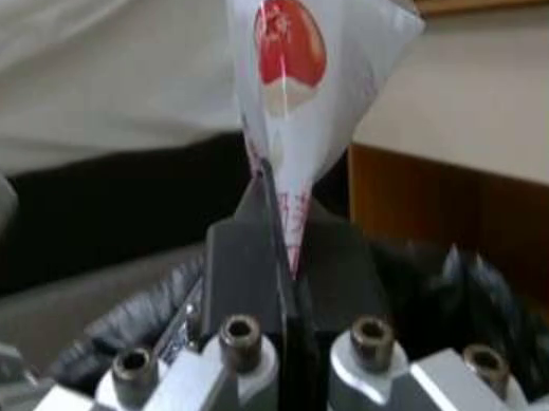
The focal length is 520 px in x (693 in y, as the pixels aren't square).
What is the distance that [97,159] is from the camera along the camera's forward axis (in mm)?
780

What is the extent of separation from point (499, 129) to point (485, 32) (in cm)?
8.7

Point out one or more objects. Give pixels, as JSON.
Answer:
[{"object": "wrapper", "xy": [304, 61]}]

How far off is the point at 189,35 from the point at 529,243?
0.648 meters

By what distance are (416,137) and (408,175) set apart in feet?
0.681

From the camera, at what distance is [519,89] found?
0.596 metres

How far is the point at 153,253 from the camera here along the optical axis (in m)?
0.851

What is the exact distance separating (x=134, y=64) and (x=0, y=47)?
18.8 centimetres

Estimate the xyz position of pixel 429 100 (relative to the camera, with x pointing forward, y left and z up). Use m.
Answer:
(0.721, -0.209, 0.106)

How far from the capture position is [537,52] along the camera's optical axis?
22.51 inches

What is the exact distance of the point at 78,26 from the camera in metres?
0.706

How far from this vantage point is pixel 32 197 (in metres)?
0.747

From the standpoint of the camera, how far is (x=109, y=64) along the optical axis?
751 millimetres

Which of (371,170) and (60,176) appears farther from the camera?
(371,170)

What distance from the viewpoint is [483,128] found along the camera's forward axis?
650 millimetres

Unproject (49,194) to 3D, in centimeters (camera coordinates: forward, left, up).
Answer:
(75.7, 34.1, 1.1)

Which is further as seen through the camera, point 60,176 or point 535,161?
point 60,176
